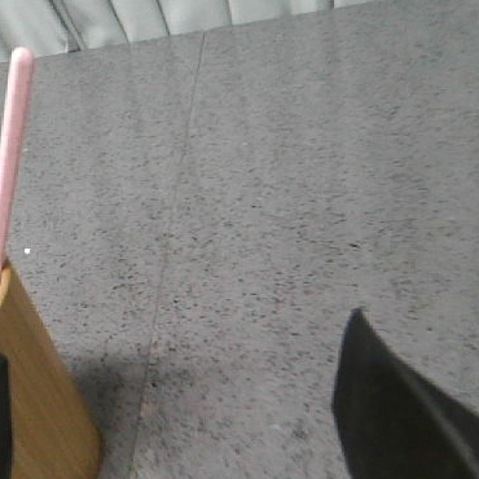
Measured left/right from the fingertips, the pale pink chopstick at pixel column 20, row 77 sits 1.9 in to the left.
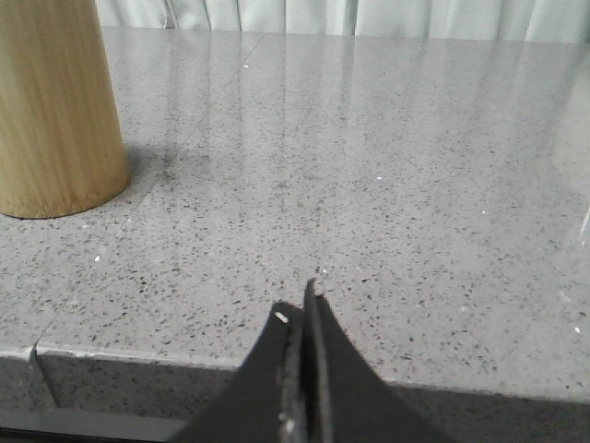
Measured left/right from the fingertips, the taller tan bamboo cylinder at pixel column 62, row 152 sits 5.0 in to the left.
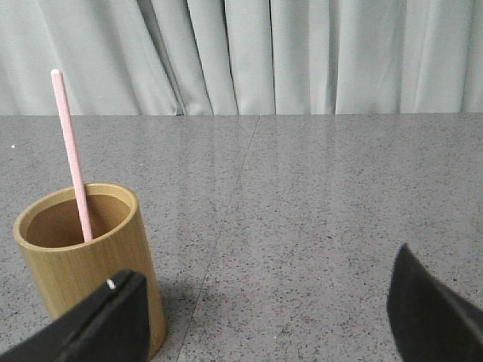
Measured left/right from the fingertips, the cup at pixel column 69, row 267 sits 4.8 in to the left.
